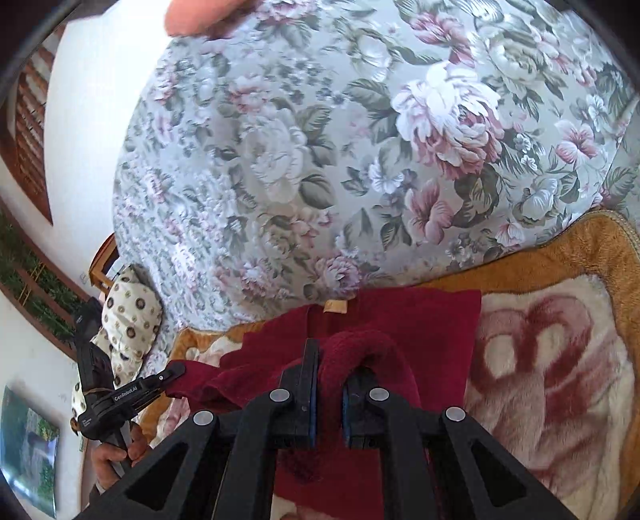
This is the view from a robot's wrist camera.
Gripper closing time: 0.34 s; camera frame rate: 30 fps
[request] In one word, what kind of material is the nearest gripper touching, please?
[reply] Fabric
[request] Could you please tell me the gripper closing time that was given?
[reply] It is 0.34 s.
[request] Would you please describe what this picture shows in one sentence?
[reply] A wide-angle view shows a black gripper at a piece of dark red fabric on a plush patterned blanket, with floral bedding beyond it and a hand holding another black gripper at the left.
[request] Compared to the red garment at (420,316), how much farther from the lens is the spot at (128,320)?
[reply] 344 mm
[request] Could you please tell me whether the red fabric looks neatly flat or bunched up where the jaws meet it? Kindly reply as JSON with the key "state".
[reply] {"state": "bunched up"}
